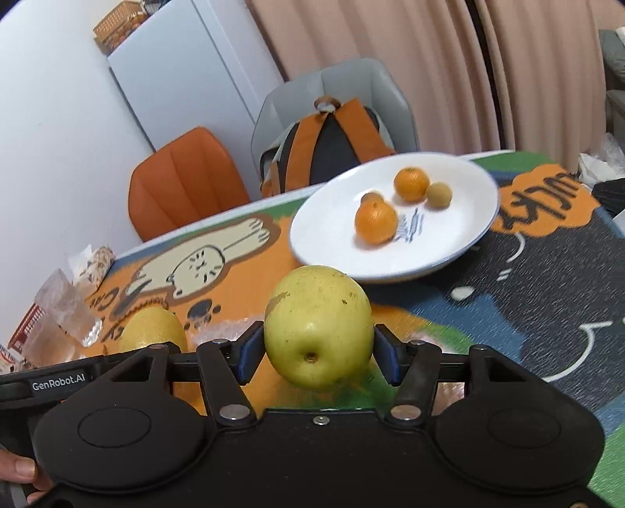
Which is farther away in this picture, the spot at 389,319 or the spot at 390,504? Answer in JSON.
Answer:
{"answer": "spot at 389,319"}
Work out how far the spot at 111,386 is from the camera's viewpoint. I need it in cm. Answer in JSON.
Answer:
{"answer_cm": 5.5}
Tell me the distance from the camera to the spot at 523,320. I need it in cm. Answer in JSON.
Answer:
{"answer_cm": 16.4}
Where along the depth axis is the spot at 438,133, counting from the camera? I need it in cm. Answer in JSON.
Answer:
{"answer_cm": 127.6}
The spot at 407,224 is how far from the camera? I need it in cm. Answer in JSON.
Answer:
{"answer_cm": 28.0}
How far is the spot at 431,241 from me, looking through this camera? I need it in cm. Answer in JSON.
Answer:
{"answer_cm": 25.0}
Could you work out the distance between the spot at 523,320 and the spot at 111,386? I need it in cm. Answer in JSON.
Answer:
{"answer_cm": 22.3}
